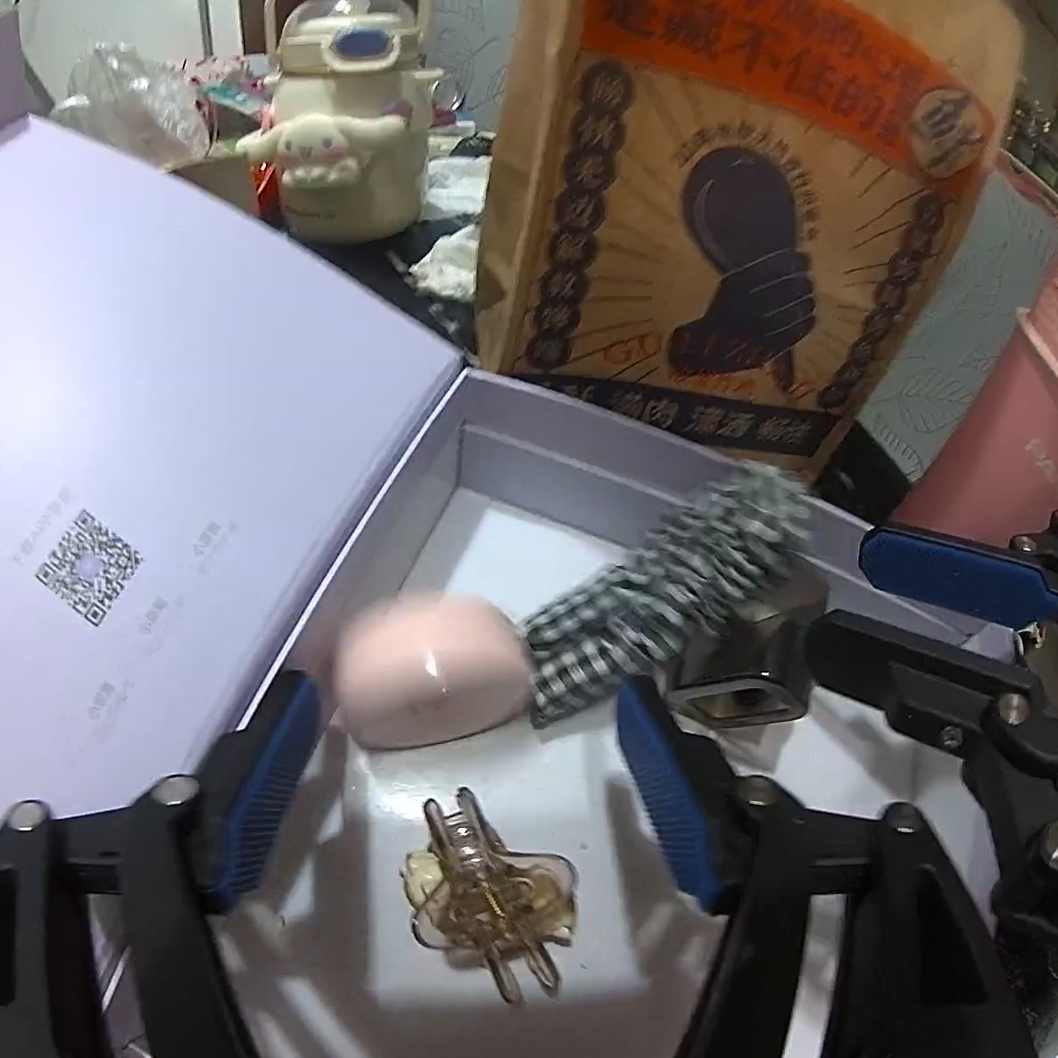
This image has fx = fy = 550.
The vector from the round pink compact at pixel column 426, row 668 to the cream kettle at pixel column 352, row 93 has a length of 280 mm.
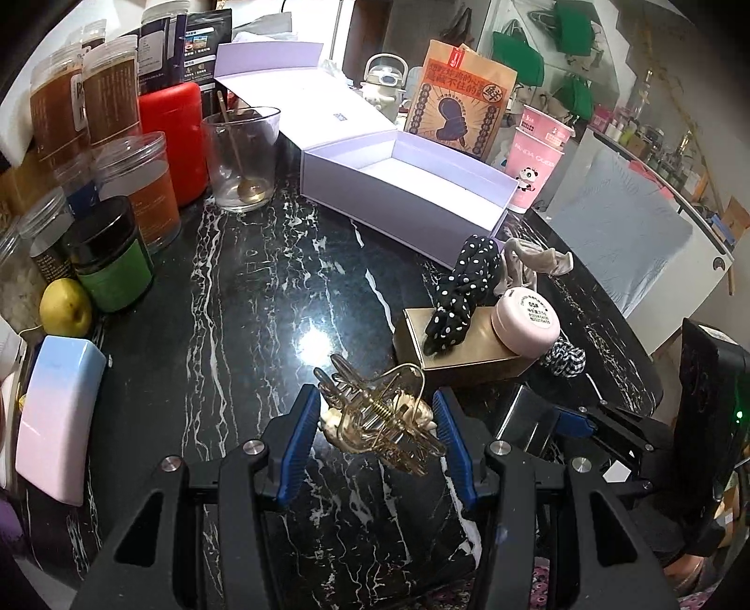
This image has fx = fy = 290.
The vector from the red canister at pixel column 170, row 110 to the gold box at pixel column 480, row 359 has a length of 371 mm.
